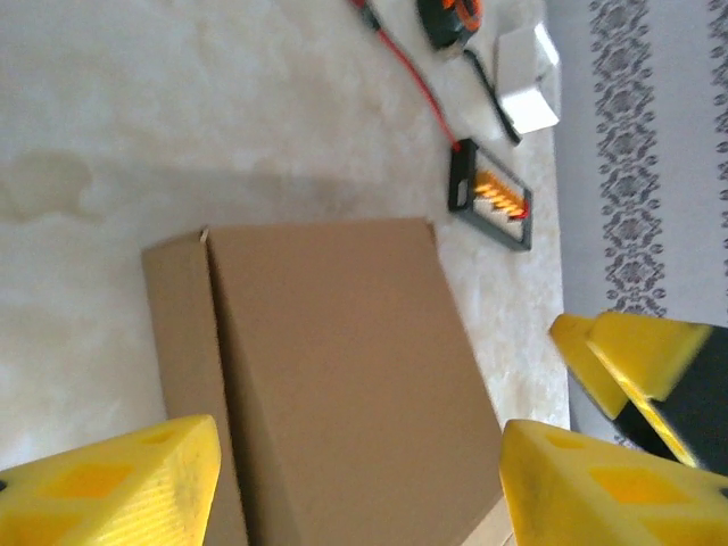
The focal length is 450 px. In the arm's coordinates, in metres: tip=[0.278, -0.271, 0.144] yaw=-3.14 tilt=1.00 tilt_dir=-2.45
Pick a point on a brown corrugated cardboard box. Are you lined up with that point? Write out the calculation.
Brown corrugated cardboard box: at (316, 336)
Going straight down, the gripper lands at: (106, 383)
Gap right in the image ≈ 0.053 m
Gap up in the image ≈ 0.020 m
Image right, in the arm's axes = (cos(yaw), sin(yaw)) = (cos(-3.14), sin(-3.14)) = (-1.000, -0.002)
Image up, in the arm's axes = (-sin(yaw), cos(yaw)) = (0.002, -1.000)
Move = gap right × image right + gap up × image up = 0.053 × (-1.000, -0.002) + 0.020 × (0.002, -1.000) = (-0.053, -0.020) m
Target = tip + move = (0.278, -0.271) + (-0.053, -0.020) = (0.225, -0.291) m
Length of the move = √((-0.053)² + (-0.020)²) = 0.057 m
Lined up (within 0.02 m)? 0.057 ≥ 0.02, so no
